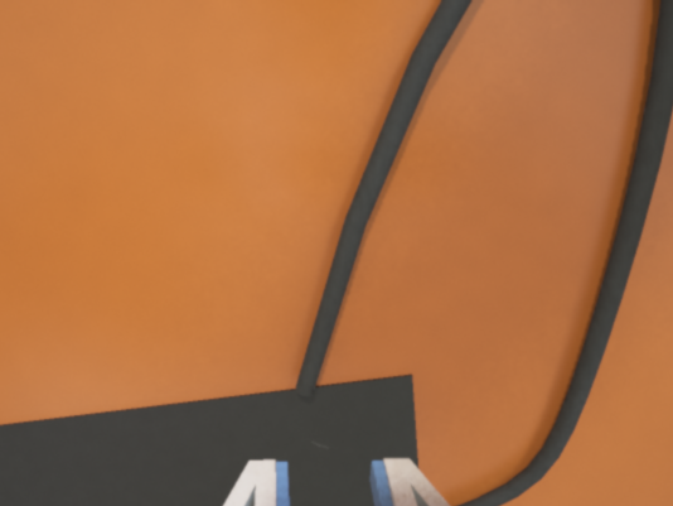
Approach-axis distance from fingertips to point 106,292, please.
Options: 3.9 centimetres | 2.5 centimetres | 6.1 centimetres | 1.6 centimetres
6.1 centimetres
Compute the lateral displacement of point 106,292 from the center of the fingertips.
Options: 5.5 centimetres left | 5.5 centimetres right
5.5 centimetres left
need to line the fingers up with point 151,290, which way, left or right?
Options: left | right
left
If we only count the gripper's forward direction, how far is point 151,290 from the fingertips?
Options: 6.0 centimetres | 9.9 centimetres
6.0 centimetres
